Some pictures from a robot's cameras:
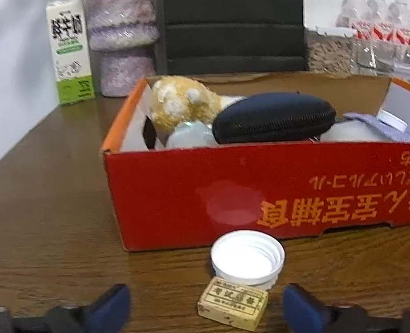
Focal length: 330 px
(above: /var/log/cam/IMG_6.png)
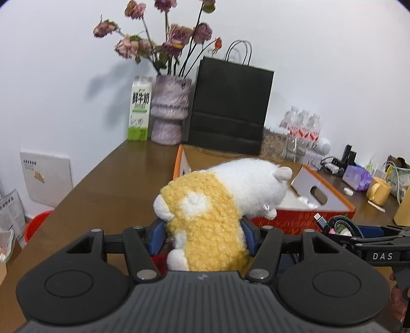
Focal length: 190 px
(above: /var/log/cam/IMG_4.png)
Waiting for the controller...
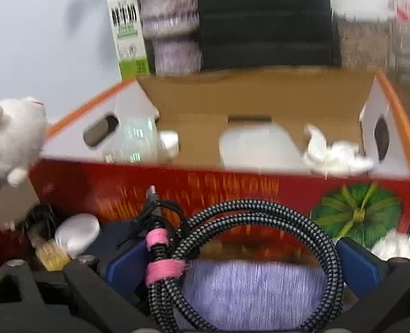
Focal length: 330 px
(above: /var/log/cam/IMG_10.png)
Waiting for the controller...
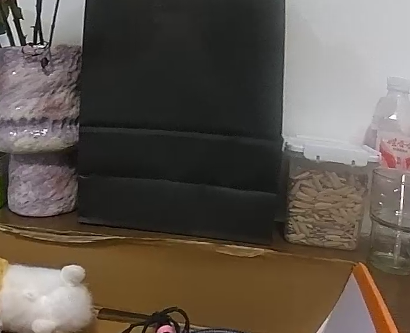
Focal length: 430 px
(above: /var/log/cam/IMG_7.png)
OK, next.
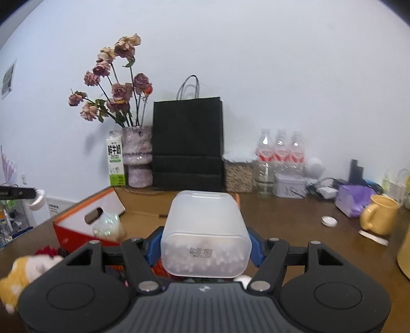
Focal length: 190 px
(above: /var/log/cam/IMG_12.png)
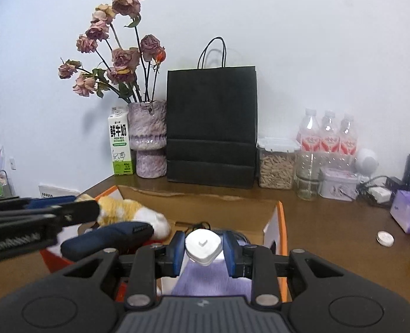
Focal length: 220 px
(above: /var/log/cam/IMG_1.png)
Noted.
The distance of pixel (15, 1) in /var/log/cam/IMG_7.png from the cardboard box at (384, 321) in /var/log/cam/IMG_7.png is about 535 millimeters.
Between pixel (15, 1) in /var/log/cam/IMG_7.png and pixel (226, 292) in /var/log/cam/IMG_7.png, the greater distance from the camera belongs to pixel (15, 1) in /var/log/cam/IMG_7.png.
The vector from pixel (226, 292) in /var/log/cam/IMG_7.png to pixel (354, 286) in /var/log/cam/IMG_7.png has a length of 95 millimeters.
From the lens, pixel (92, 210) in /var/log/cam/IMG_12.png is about 383 millimeters away.
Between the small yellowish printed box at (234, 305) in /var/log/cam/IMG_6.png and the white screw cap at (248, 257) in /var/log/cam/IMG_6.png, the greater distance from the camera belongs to the white screw cap.
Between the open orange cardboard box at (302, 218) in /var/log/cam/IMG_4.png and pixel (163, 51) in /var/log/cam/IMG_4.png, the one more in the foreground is the open orange cardboard box at (302, 218) in /var/log/cam/IMG_4.png.
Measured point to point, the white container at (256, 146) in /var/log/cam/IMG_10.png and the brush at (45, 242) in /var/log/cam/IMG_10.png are 205 millimeters apart.
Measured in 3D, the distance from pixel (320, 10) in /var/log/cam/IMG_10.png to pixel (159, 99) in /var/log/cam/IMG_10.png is 326 millimeters.
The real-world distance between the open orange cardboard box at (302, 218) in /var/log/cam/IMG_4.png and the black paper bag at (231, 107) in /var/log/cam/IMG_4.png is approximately 476 millimeters.
